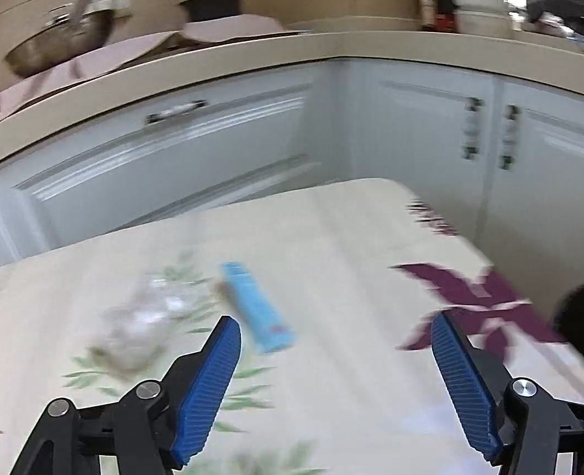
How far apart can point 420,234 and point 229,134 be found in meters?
0.497

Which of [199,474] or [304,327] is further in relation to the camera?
[304,327]

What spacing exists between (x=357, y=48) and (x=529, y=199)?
0.484 m

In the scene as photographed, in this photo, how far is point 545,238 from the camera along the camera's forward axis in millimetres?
492

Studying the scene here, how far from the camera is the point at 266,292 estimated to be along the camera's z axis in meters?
0.256

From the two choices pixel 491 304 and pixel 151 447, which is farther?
pixel 491 304

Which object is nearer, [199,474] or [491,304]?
[199,474]

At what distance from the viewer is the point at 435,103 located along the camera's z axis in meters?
0.583

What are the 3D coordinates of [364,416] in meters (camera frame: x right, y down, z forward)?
(0.037, 0.096, 0.162)

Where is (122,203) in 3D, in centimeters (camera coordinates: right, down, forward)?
(-32.8, -6.4, 59.2)

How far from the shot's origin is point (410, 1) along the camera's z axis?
2.690 feet

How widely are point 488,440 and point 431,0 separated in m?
1.059

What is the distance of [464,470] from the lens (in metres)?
0.122

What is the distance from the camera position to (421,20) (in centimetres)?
80.8

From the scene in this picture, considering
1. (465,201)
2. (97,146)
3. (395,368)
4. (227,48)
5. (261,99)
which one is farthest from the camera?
(261,99)

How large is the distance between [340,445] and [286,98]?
694 millimetres

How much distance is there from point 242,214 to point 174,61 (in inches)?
14.37

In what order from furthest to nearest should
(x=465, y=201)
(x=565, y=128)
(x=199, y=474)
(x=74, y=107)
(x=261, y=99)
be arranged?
(x=261, y=99)
(x=465, y=201)
(x=74, y=107)
(x=565, y=128)
(x=199, y=474)

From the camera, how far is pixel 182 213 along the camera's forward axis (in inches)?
26.88

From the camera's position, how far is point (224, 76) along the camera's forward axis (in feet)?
1.971

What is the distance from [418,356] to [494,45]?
50.4 cm

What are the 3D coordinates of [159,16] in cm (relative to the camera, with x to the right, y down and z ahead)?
(-46.8, -72.3, 89.5)

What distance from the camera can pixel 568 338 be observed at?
0.291m
